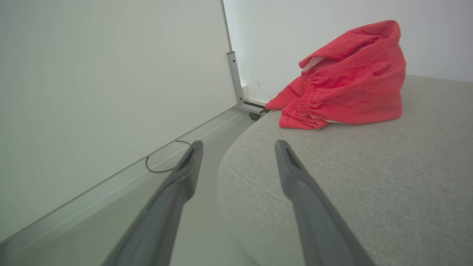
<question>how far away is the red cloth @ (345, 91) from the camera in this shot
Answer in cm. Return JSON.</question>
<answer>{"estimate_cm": 27.3}</answer>
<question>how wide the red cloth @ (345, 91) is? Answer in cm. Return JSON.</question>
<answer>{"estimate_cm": 13.5}</answer>
